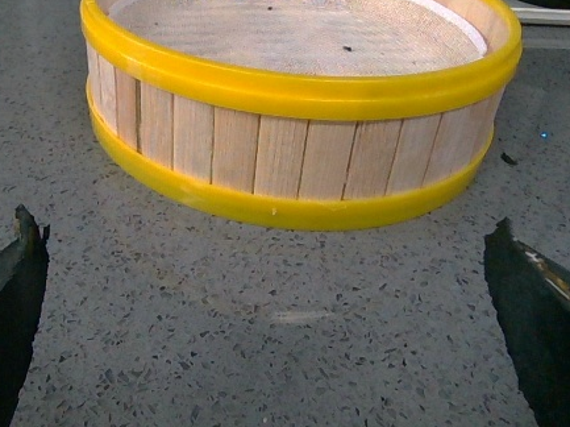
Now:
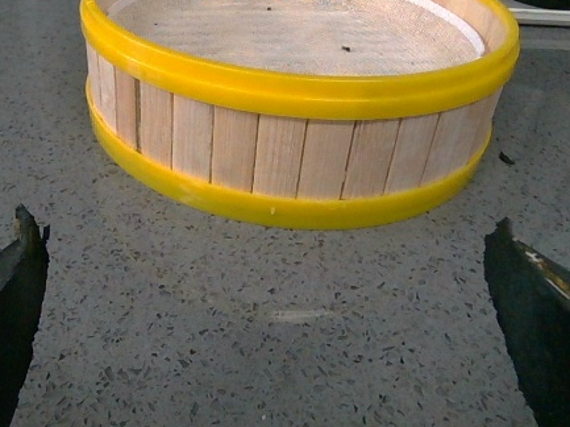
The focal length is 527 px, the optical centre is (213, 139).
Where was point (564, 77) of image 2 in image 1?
[566, 76]
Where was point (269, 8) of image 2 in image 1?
[270, 8]
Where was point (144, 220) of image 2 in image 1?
[144, 221]
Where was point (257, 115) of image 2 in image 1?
[258, 115]
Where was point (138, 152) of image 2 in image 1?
[139, 152]
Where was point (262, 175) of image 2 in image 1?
[263, 176]
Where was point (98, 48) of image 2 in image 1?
[98, 48]
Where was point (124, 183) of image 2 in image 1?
[124, 184]
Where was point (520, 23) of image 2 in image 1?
[522, 22]
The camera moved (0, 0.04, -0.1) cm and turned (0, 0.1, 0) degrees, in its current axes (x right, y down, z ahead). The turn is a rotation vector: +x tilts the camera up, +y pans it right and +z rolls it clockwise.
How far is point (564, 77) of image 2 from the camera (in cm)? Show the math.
Match in image 1: (566, 76)
Lens distortion: small
With the camera's turn undone = (566, 76) rotated by (0, -0.1, 0) degrees = (565, 76)
Parallax in x = 565 - 564 = 1 px, too small to triangulate
Estimated depth ≈ 36.0 cm
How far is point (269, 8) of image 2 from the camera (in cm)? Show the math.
Match in image 1: (270, 8)
Lens distortion: small
With the camera's turn undone = (270, 8) rotated by (0, -0.1, 0) degrees = (269, 8)
Parallax in x = 269 - 269 = 0 px, too small to triangulate
Estimated depth ≈ 36.0 cm
